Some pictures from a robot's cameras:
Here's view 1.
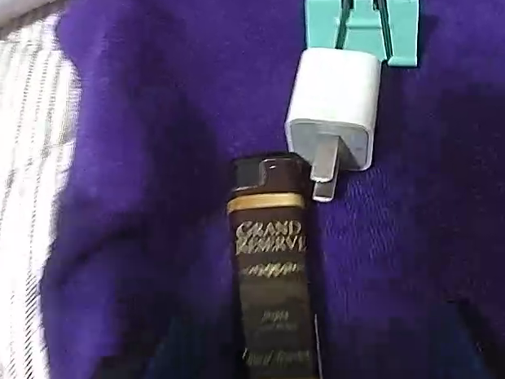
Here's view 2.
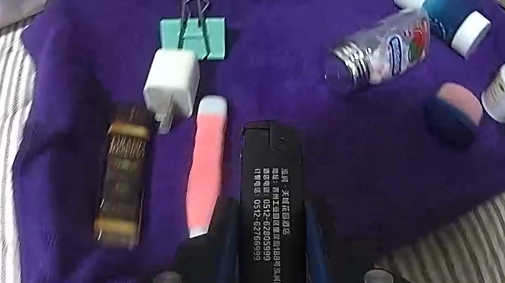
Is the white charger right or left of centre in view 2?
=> left
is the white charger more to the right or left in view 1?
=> right
